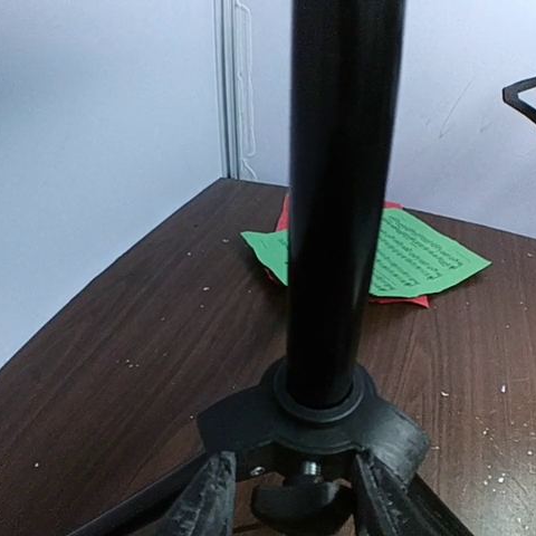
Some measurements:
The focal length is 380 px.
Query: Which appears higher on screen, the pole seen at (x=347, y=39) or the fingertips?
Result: the pole seen at (x=347, y=39)
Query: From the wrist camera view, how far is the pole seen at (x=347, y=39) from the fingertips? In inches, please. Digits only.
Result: 3.9
